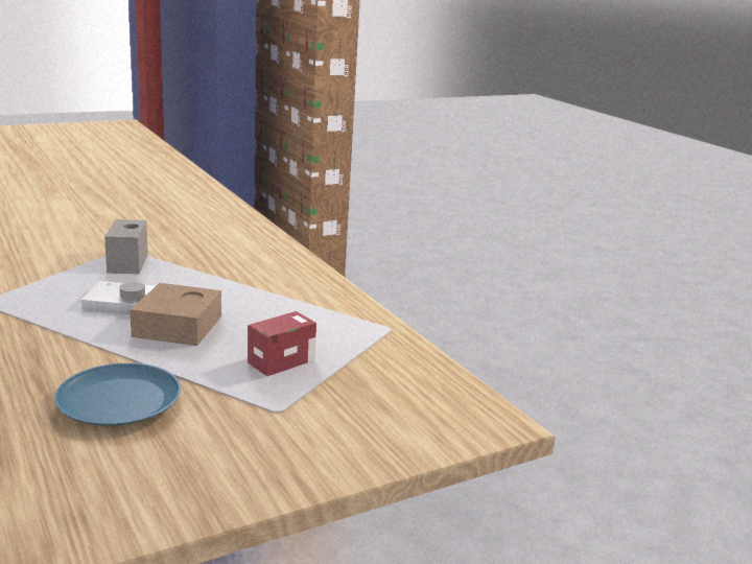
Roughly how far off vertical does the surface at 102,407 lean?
About 90 deg

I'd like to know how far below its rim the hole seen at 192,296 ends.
About 4 millimetres

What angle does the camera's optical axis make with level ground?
About 22 deg

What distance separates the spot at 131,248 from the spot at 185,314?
About 261 millimetres

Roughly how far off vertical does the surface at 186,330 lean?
About 0 deg

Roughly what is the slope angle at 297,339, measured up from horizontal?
About 90 deg

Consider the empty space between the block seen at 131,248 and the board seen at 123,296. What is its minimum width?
About 71 millimetres

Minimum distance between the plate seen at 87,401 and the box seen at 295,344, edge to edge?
About 101 millimetres

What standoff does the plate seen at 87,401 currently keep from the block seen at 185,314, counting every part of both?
About 87 millimetres

